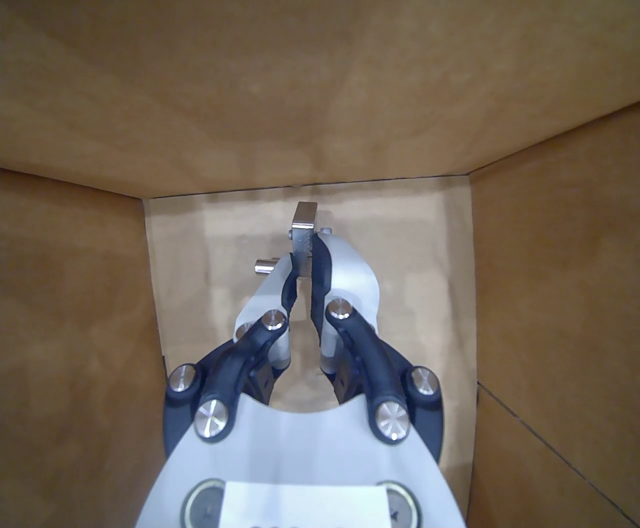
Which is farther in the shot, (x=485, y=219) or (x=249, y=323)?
(x=485, y=219)

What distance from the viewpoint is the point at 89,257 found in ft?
0.369

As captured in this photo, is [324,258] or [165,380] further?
[165,380]

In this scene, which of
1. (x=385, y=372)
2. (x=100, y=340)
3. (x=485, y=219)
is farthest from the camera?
(x=485, y=219)

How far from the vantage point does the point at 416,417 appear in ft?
0.201

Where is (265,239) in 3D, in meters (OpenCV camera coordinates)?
(-0.030, -0.010, 0.154)

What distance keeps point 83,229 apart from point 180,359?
0.101 m

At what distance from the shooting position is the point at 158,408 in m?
0.146

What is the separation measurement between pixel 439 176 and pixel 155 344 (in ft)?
0.693

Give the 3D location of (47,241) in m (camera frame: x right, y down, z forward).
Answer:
(-0.109, -0.006, 0.093)

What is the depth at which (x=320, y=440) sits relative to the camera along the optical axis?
0.056 m

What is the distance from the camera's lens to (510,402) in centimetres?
13.5

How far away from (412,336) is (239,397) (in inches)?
5.00

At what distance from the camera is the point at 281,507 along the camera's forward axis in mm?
44

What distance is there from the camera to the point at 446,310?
0.155m

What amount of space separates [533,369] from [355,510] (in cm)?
13.2

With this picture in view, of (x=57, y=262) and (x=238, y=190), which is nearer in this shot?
(x=57, y=262)

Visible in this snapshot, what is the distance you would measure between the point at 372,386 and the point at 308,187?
118 millimetres

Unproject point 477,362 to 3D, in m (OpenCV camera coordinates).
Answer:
(0.113, 0.073, 0.157)

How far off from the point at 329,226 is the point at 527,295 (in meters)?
0.115

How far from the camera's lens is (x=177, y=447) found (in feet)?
0.177

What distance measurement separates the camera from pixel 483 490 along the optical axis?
6.29 inches

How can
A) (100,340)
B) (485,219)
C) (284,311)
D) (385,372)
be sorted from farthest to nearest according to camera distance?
(485,219) → (100,340) → (284,311) → (385,372)
